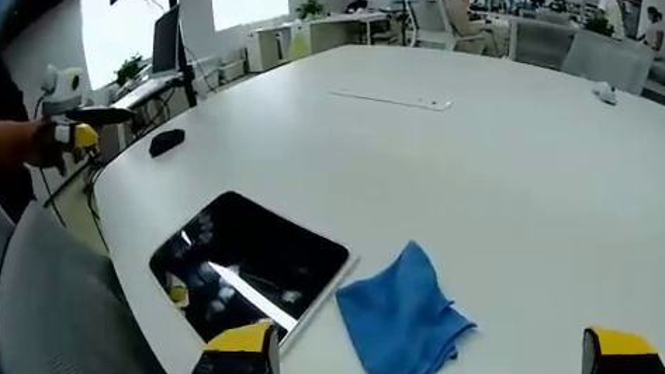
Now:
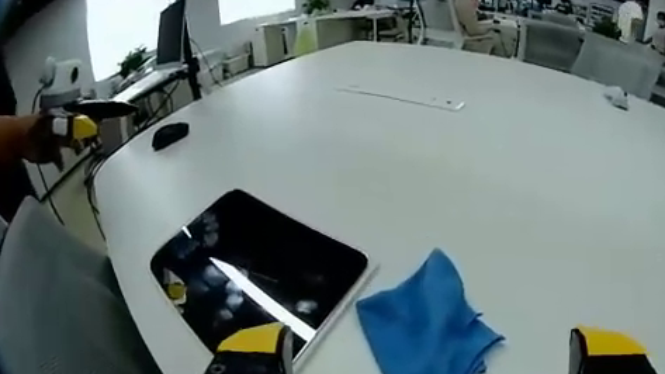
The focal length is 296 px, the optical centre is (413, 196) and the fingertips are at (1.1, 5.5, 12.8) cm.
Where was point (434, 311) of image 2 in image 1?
[407, 298]
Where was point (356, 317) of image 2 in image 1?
[336, 305]
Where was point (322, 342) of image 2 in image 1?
[304, 330]
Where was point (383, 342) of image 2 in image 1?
[360, 328]
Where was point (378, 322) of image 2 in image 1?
[356, 310]
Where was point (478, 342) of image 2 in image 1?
[450, 328]
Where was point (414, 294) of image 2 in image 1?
[390, 283]
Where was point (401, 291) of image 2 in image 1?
[378, 281]
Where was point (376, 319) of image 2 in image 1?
[353, 307]
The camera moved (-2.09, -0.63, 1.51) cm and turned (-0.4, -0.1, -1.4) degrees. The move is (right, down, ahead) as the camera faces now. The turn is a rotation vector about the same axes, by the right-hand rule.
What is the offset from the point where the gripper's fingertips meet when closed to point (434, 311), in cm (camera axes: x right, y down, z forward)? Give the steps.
Match in image 1: (407, 298)
Lens distortion: too large to triangulate
Depth by eye: about 20.8 cm
Right of the camera: about 1.6 cm
Down from the camera: about 8.5 cm
From the fingertips = (right, down, depth) - fingertips = (1.6, 8.5, 20.8) - (1.1, 5.5, 12.8) = (0.5, 3.0, 8.0) cm
Would the fingertips close on that exact spot? no
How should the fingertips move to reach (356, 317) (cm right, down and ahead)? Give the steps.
Match in image 1: (336, 305)
Lens distortion: too large to triangulate
Depth by eye: about 21.8 cm
Right of the camera: about -4.5 cm
Down from the camera: about 9.5 cm
From the fingertips = (right, down, depth) - fingertips = (-4.5, 9.5, 21.8) - (1.1, 5.5, 12.8) = (-5.6, 4.0, 9.0) cm
Would the fingertips close on that exact spot? no
